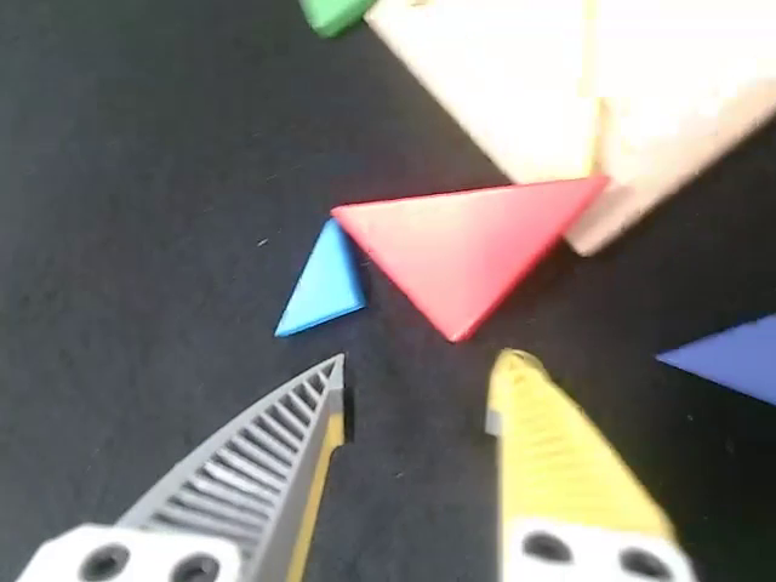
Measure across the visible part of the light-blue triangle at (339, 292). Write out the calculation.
Real size ≈ 2.6 cm
Endpoints: (301, 275), (366, 305)
Size in pixels = √((366 − 301)² + (305 − 275)²) = 72 px
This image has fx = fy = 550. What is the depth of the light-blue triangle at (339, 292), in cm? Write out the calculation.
Depth = focal length × real size ÷ size in pixels = 550 × 2.6 ÷ 72 = 19.9 cm
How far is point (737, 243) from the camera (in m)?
0.156
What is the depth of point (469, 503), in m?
0.182
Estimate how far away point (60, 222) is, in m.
0.277
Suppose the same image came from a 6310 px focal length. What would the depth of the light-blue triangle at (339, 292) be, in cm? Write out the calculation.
Depth = focal length × real size ÷ size in pixels = 6310 × 2.6 ÷ 72 = 227.9 cm
